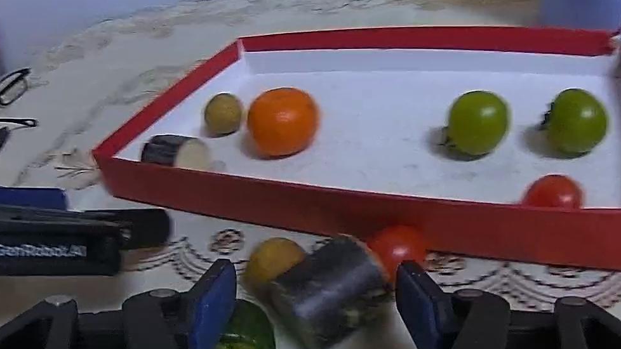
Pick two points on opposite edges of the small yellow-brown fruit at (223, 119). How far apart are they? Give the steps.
True size ≈ 2.9 cm
Edge pixels: (223, 92), (223, 136)
Apparent size = 136 - 92 = 44 px
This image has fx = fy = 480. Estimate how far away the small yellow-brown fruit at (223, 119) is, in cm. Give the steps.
Depth = focal length · true size / apparent size = 480 · 2.9 / 44 = 31.6 cm
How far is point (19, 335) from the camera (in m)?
0.07
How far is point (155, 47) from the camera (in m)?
0.56
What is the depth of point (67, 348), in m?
0.07
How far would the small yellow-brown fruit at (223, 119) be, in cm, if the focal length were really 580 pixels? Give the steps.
Depth = focal length · true size / apparent size = 580 · 2.9 / 44 = 38.2 cm
